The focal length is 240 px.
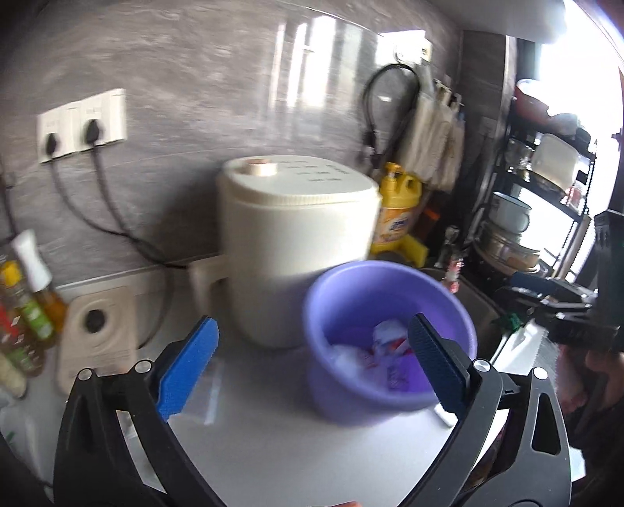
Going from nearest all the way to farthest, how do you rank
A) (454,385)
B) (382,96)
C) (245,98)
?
(454,385)
(245,98)
(382,96)

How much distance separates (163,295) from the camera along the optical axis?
404 millimetres

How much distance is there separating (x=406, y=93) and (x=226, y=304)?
0.61 metres

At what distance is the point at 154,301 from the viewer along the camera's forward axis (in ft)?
1.27

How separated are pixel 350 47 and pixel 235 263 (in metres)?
0.45

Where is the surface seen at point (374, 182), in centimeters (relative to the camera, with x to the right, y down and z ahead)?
(15.3, -16.2, 53.5)

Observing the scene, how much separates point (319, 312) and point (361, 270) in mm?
84

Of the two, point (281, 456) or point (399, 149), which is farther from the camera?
point (399, 149)

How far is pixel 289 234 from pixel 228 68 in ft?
0.94

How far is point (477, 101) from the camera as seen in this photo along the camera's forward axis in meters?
0.47

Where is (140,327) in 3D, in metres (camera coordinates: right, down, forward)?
(-0.296, 0.135, 0.330)

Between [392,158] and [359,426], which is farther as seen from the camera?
[392,158]

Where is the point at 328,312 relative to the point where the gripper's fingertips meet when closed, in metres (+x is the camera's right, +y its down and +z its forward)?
(0.023, 0.037, 0.147)

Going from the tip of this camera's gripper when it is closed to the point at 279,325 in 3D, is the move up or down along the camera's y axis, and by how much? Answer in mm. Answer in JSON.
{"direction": "down", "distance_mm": 66}

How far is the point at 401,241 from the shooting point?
0.62 meters

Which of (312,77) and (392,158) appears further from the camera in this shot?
(392,158)

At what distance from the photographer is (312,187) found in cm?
25.0

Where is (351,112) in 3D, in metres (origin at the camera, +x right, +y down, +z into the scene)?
(0.084, -0.279, 0.423)

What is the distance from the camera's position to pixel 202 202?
39.1 cm

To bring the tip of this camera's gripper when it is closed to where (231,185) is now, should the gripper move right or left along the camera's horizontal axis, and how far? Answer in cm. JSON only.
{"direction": "left", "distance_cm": 8.6}

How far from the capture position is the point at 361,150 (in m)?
0.48

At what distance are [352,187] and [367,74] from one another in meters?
0.32

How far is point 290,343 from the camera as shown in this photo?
0.34 metres

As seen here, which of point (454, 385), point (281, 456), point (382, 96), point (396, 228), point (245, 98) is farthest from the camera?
point (396, 228)

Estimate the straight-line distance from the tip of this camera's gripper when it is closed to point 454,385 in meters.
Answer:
0.09

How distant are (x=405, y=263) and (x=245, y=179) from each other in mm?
488

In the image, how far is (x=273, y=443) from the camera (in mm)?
231
